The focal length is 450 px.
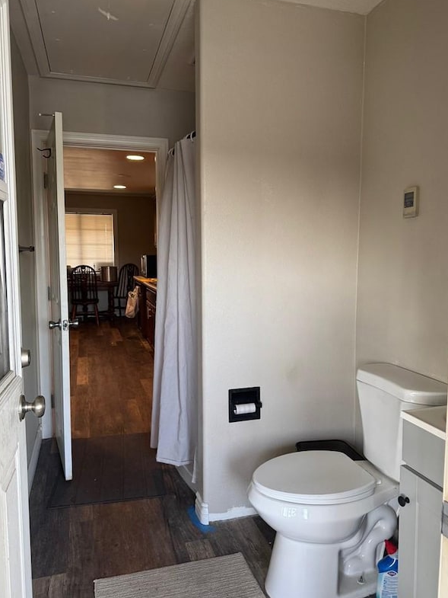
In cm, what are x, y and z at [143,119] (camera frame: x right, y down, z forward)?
(-52, -116, 294)

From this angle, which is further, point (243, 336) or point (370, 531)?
point (243, 336)

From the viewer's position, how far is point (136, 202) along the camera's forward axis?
8541 mm

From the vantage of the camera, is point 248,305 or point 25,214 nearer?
point 248,305

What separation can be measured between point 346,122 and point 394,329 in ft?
3.36

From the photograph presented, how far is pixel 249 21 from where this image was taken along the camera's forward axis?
80.0 inches

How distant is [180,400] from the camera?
254 cm

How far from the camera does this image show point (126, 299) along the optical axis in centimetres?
848

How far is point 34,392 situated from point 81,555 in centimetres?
118

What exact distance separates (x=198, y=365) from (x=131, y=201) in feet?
22.4

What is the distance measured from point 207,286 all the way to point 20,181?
1301mm

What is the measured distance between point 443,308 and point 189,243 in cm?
130

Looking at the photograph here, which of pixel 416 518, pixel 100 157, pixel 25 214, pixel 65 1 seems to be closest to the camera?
pixel 416 518

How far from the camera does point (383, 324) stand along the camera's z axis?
2.07 metres

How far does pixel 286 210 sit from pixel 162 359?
1127mm

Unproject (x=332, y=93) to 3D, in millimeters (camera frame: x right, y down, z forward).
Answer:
(518, -986, 2172)

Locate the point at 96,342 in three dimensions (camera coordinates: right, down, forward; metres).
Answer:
(-1.79, 0.61, 6.34)

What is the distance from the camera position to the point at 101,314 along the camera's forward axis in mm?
8243

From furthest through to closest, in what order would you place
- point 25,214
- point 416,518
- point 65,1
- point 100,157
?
point 100,157 > point 25,214 > point 65,1 > point 416,518

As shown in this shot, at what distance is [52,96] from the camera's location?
2813mm

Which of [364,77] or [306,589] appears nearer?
[306,589]

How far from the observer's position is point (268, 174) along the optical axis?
2119 mm

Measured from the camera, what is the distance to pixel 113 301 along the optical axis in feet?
27.5
